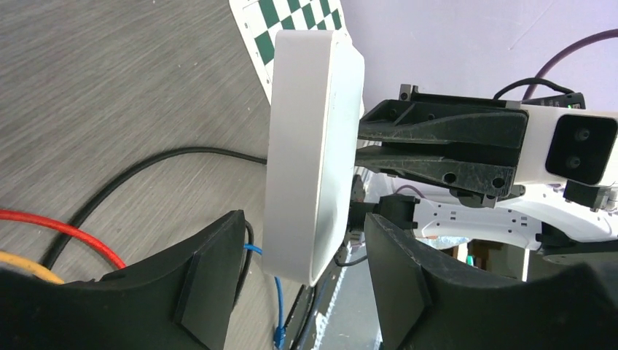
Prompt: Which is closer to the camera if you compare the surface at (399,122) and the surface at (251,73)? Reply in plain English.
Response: The nearer one is the surface at (399,122).

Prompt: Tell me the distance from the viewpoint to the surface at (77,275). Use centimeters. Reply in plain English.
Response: Close to 23.6 centimeters.

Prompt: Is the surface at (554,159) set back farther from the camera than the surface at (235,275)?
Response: yes

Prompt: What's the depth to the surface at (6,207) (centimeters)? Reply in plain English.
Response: 20.1 centimeters, roughly.

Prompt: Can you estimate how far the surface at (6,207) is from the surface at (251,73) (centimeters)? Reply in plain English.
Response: Around 28.2 centimeters, point to point.

